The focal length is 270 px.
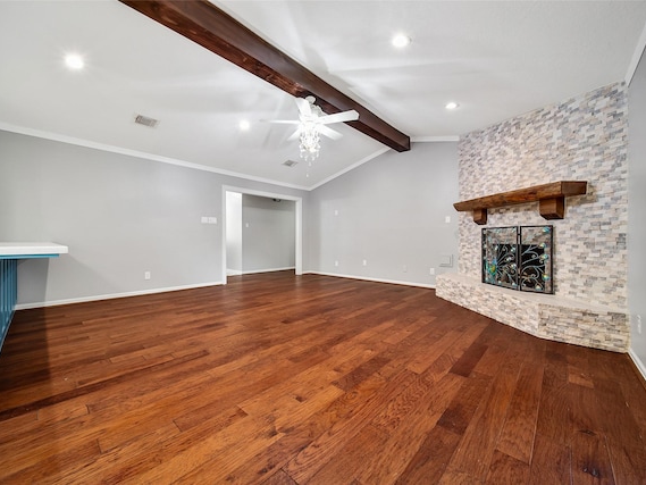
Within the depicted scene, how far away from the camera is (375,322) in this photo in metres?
3.15

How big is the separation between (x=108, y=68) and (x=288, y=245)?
6.18 meters

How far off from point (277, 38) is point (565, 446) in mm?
3595

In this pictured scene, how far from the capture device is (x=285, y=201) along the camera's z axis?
325 inches

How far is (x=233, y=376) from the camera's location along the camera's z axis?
1.84m

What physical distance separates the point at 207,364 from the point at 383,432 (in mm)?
1362

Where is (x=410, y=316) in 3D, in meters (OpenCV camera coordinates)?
(1.07, 0.92, 3.40)

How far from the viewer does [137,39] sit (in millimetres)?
2371

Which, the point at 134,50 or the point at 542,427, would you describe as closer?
the point at 542,427

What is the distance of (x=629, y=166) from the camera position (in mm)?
2638

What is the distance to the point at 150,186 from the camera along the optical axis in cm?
441

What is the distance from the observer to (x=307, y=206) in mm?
7380

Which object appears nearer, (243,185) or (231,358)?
(231,358)

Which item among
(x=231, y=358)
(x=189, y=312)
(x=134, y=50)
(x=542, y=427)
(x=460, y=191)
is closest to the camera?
(x=542, y=427)

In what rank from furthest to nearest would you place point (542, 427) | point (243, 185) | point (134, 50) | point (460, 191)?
point (243, 185) → point (460, 191) → point (134, 50) → point (542, 427)

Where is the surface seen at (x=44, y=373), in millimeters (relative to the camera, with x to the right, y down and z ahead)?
(-2009, 942, 1786)

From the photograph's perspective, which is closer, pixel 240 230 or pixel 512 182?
pixel 512 182

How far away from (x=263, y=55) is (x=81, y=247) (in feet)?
12.2

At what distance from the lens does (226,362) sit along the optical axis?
6.67 ft

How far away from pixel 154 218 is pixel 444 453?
4.96m

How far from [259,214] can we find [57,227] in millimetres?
4534

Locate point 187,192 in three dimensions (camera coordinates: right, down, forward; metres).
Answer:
(-2.59, -0.95, 4.89)

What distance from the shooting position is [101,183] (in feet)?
12.8
